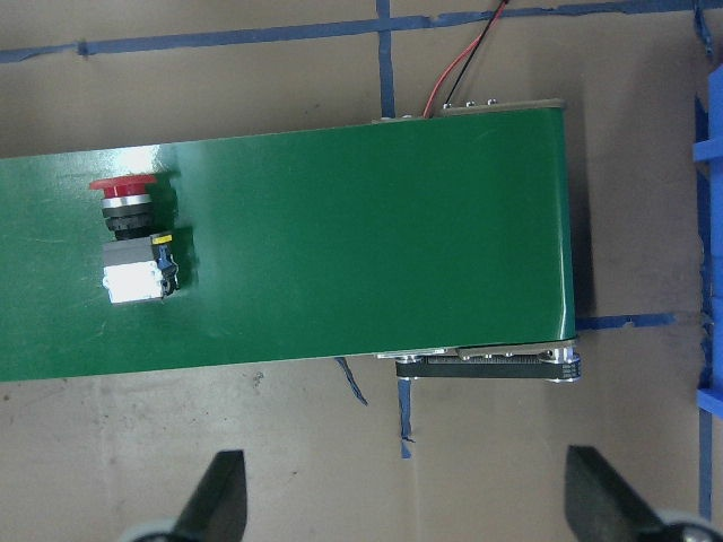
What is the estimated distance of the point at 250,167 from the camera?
0.345 metres

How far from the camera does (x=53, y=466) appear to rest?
0.439 meters

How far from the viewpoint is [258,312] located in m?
0.353

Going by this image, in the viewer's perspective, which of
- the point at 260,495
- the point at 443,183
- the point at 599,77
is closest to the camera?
the point at 443,183

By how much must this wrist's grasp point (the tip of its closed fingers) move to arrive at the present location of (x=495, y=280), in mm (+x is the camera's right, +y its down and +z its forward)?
(75, -51, 186)

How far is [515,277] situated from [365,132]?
0.136 meters

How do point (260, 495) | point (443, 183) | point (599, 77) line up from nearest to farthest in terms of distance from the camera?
point (443, 183), point (599, 77), point (260, 495)

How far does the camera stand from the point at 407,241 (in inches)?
13.65

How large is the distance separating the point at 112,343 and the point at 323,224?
0.166m

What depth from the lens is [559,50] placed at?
39.9 cm

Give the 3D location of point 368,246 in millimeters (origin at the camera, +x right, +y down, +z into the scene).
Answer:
(3, -16, 348)

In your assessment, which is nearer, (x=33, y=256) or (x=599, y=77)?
(x=33, y=256)

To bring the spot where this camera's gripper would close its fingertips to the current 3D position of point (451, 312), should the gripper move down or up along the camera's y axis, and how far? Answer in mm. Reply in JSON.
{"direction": "up", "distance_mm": 30}

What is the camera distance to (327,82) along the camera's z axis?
406 mm

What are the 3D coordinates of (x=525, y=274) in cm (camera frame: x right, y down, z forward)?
(10.6, 0.3, 34.5)

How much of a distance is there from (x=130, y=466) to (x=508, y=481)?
31.3 centimetres

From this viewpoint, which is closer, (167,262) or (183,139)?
(167,262)

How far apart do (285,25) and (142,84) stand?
120 mm

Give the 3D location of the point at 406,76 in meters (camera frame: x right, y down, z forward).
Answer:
(0.033, -0.150, 0.404)

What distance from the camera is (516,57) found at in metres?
0.400

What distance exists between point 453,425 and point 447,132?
0.232 meters

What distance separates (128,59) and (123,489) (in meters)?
0.350

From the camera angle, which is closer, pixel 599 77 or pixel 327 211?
pixel 327 211

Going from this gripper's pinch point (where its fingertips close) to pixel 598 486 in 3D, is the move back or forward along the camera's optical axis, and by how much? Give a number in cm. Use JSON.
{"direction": "back", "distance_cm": 3.7}

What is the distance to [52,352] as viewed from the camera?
1.176 ft

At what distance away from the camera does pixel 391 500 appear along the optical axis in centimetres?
43.3

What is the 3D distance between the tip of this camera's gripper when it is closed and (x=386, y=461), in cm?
28.8
